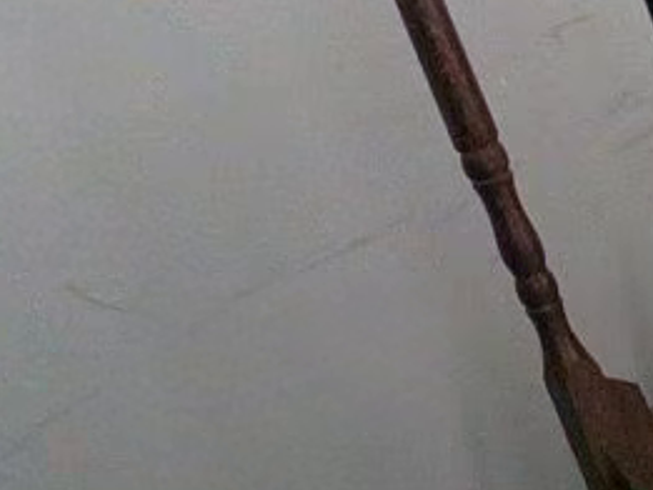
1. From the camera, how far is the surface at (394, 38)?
36.5 centimetres
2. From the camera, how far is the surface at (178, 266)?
36.1 centimetres
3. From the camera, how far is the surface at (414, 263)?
37.9 centimetres
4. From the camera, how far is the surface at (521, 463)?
40.1 centimetres
